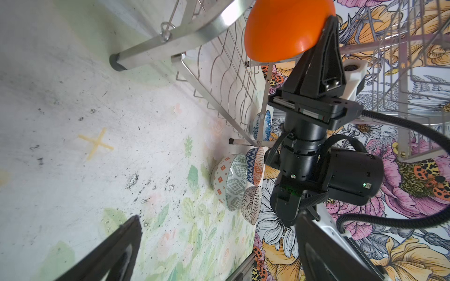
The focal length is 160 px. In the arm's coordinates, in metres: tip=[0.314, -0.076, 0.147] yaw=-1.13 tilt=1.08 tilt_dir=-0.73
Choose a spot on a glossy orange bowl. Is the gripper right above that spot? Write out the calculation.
Glossy orange bowl: pixel (282, 29)
Where the gripper would land: (100, 179)
Gap right in the image ≈ 0.119 m
Gap up in the image ≈ 0.149 m
Image right, in the arm's axes = (cos(yaw), sin(yaw)) = (cos(-1.13), sin(-1.13)) = (0.427, -0.904)
Image up, in the arm's axes = (-sin(yaw), cos(yaw)) = (0.904, 0.427)
Move = gap right × image right + gap up × image up = 0.119 × (0.427, -0.904) + 0.149 × (0.904, 0.427) = (0.186, -0.044) m
New position = tip + move = (0.314, -0.076) + (0.186, -0.044) = (0.500, -0.120) m
Length of the move = √(0.186² + (-0.044)²) = 0.191 m
Lined up (within 0.02 m)? 0.191 ≥ 0.02, so no
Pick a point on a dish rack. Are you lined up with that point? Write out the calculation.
Dish rack: pixel (219, 80)
Where the gripper would land: (100, 179)
Gap right in the image ≈ 0.240 m
Gap up in the image ≈ 0.134 m
Image right, in the arm's axes = (cos(yaw), sin(yaw)) = (cos(-1.13), sin(-1.13)) = (0.427, -0.904)
Image up, in the arm's axes = (-sin(yaw), cos(yaw)) = (0.904, 0.427)
Move = gap right × image right + gap up × image up = 0.240 × (0.427, -0.904) + 0.134 × (0.904, 0.427) = (0.224, -0.160) m
New position = tip + move = (0.314, -0.076) + (0.224, -0.160) = (0.538, -0.236) m
Length of the move = √(0.224² + (-0.160)²) = 0.275 m
Lined up (within 0.02 m)? 0.275 ≥ 0.02, so no
